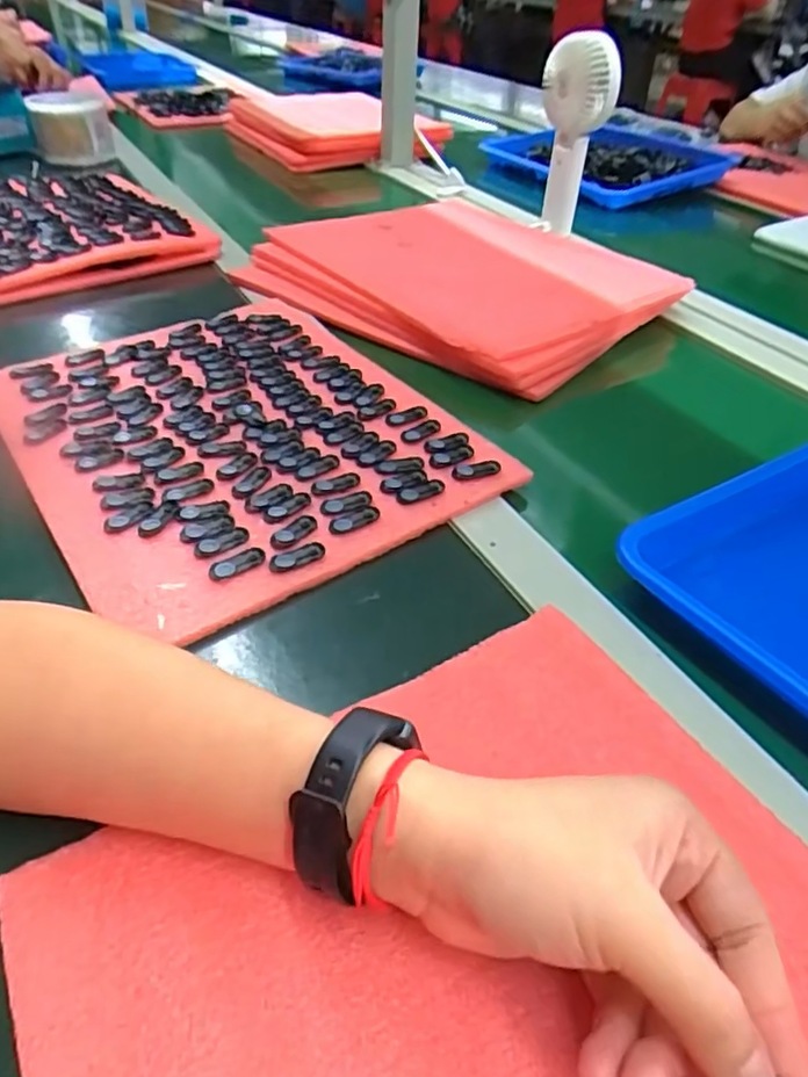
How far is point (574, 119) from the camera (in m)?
0.77
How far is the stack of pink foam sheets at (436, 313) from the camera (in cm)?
68.9
